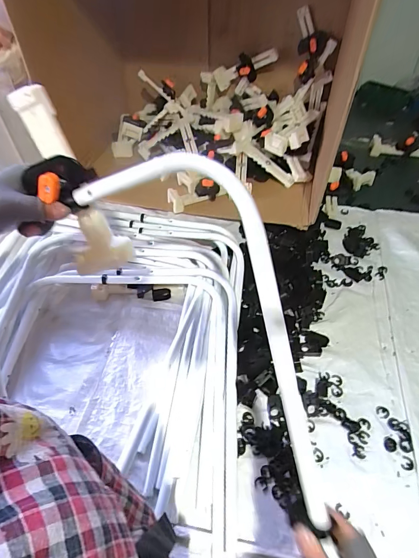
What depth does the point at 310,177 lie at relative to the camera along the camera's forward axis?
1.034 meters

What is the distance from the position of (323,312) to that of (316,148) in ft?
1.922

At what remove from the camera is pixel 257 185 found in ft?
3.382

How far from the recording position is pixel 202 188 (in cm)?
96.4

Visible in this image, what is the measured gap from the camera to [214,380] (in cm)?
58.7

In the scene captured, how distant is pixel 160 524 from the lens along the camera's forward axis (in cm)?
41.0

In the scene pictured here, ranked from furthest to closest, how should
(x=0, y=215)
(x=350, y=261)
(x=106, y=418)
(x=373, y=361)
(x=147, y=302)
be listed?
1. (x=350, y=261)
2. (x=147, y=302)
3. (x=373, y=361)
4. (x=106, y=418)
5. (x=0, y=215)

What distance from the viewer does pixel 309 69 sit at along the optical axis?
107.7 centimetres

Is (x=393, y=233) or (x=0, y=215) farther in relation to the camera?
(x=393, y=233)

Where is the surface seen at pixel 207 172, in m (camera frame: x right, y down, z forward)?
(-0.002, -0.089, 0.288)

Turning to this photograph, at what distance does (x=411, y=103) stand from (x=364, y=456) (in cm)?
145.9

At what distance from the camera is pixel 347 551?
0.960 ft

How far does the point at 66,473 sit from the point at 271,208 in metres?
0.879

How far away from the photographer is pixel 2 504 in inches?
6.52

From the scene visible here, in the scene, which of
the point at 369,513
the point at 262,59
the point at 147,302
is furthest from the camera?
the point at 262,59

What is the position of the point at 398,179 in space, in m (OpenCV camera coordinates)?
(0.606, -0.320, 1.108)

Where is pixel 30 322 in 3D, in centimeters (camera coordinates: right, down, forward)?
(-36.3, 8.9, 70.2)

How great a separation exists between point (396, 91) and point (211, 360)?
1.534m

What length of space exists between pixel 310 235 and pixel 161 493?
66.0 cm

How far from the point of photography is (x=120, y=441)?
569mm

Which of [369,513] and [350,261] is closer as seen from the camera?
[369,513]

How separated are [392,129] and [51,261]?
136.7 cm

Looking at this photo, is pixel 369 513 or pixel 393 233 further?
pixel 393 233
